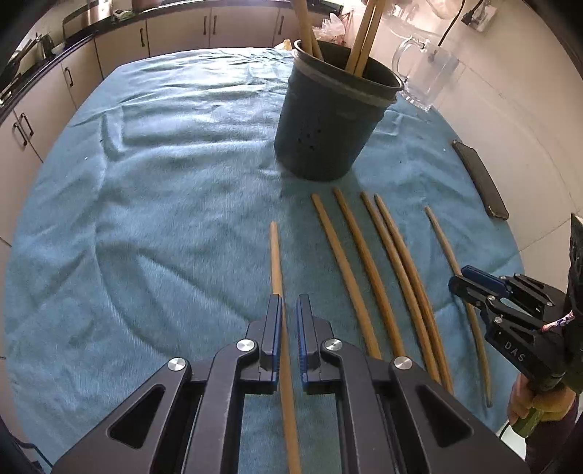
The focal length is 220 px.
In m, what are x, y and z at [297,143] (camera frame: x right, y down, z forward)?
(0.005, -0.076, 0.158)

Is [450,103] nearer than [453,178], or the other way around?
[453,178]

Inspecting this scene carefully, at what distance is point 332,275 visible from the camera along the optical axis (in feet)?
0.505

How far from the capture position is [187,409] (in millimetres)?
48

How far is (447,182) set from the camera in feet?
0.793

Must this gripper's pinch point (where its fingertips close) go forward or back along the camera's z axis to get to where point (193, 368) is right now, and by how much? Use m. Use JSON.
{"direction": "back", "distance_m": 0.068}

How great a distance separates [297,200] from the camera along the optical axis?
17.5cm

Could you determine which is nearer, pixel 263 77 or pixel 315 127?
pixel 315 127

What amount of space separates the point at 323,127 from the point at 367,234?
0.091m

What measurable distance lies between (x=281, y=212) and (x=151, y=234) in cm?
9.9

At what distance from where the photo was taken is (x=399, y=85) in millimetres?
113

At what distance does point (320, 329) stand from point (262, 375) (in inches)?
1.25

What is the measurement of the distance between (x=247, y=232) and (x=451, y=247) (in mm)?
205

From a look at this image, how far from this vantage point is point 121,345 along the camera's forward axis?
0.337 ft

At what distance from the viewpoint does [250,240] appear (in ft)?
0.502

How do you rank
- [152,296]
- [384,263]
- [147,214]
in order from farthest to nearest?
1. [384,263]
2. [147,214]
3. [152,296]

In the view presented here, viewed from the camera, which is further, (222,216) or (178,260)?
(222,216)

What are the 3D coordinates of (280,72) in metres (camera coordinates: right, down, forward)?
(-0.015, -0.264, 0.274)

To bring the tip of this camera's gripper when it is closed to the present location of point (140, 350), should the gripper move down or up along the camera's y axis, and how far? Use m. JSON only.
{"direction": "down", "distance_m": 0.032}

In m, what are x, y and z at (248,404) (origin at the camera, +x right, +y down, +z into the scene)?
(-0.025, 0.097, 0.107)

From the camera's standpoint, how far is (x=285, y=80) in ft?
0.869

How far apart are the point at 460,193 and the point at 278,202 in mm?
258

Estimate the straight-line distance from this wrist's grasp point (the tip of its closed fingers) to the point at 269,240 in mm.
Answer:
47

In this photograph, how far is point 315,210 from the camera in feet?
0.570

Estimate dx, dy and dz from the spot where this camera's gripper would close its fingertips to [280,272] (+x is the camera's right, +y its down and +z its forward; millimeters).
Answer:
(-6, -15, 16)

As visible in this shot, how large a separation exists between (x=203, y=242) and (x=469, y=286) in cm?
22.2

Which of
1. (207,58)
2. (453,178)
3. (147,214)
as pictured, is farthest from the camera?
(207,58)
